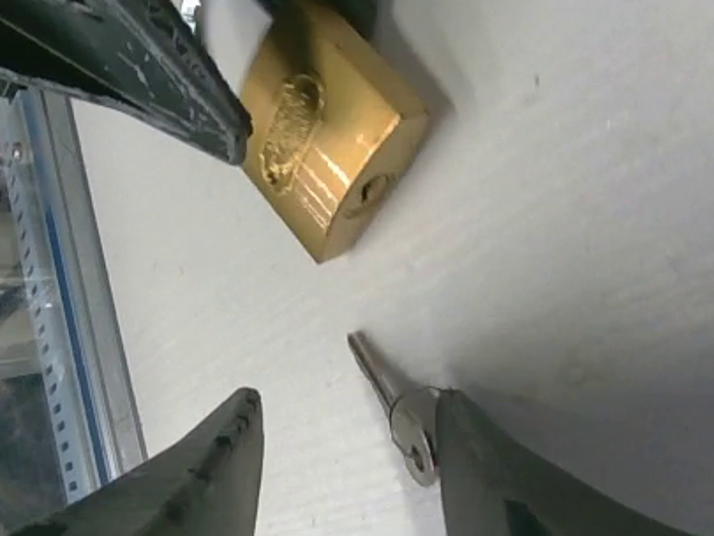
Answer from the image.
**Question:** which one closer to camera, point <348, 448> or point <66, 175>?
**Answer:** Point <348, 448>

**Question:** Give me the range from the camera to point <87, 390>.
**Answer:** Approx. 32.9 cm

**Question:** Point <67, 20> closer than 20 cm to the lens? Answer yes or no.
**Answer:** Yes

